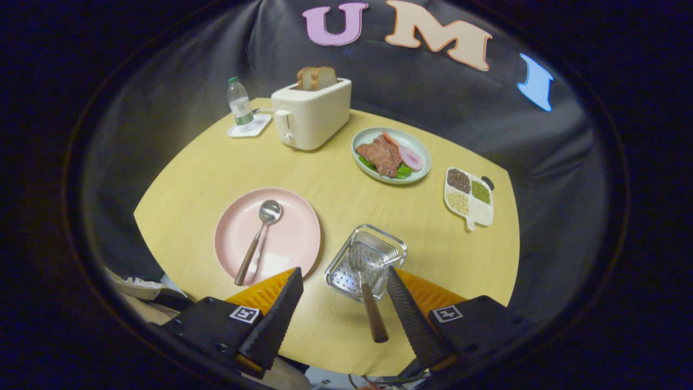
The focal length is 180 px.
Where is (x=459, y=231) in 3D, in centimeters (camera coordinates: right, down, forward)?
(23.7, 7.2, 32.7)

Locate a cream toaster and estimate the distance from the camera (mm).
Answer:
(311, 111), 315 mm

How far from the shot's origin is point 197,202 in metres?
0.32

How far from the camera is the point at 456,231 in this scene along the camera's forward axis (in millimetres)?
326

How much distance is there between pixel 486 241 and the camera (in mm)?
311

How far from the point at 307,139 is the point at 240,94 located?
293 millimetres

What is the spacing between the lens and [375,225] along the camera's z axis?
0.33 meters

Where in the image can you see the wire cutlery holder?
(365, 260)

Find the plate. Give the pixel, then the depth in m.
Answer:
(287, 238), 0.298 m

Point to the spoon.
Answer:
[259, 238]

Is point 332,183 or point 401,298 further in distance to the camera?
point 332,183

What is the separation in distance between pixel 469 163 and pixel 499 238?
0.28 m

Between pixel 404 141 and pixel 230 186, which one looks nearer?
pixel 230 186

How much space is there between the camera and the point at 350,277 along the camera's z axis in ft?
0.86

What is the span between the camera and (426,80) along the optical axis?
0.41 meters

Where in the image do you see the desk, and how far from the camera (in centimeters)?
(335, 189), 36.8 centimeters

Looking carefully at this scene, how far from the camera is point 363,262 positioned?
0.28 m

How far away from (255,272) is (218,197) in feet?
0.74

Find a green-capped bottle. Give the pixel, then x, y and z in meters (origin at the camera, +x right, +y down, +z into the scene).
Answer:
(239,101), at (-0.324, -0.335, 0.356)

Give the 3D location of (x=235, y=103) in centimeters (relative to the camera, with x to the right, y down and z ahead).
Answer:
(-33.4, -32.9, 35.6)

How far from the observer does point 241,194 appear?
347 millimetres

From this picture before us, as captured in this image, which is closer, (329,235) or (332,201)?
(329,235)

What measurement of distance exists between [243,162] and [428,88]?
0.63 meters
